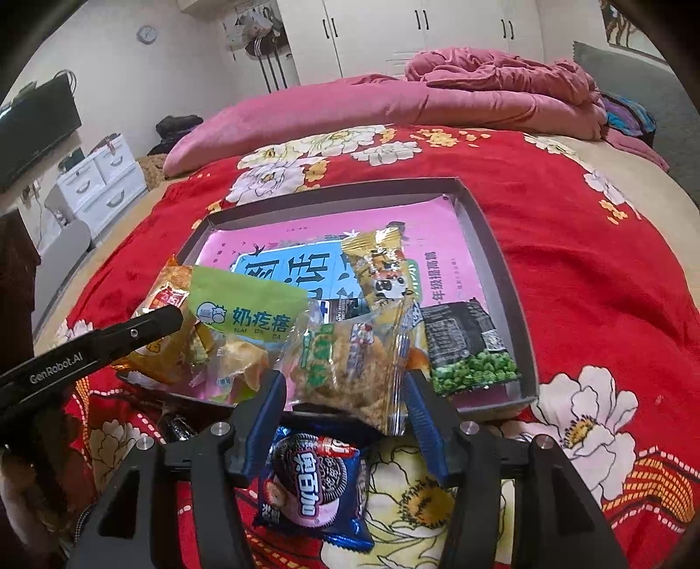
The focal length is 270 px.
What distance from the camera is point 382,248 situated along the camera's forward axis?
17.2cm

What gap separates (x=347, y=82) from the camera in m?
0.638

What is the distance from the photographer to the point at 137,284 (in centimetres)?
27.6

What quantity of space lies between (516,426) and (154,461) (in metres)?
0.169

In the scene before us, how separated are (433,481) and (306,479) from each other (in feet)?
0.214

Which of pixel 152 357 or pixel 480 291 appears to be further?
pixel 480 291

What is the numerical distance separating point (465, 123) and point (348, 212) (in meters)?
0.472

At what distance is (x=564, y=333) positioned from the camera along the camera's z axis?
14.4 centimetres

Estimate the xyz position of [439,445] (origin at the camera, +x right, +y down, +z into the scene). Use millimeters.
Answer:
(27, 41, 69)

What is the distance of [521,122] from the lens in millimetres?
451

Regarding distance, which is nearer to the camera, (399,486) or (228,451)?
(228,451)

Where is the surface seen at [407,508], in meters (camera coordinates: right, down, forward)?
(0.031, 0.104, 0.107)

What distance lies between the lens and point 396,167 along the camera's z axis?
0.305 metres

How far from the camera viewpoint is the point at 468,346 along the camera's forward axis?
132mm

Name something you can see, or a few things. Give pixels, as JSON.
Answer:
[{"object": "red floral blanket", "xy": [590, 272]}, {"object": "clear floss-cake packet", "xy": [350, 367]}]

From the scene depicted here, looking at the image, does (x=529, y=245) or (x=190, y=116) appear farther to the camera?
(x=190, y=116)

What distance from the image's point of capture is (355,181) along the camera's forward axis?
0.315 metres

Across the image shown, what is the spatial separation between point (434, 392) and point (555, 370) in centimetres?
10.5
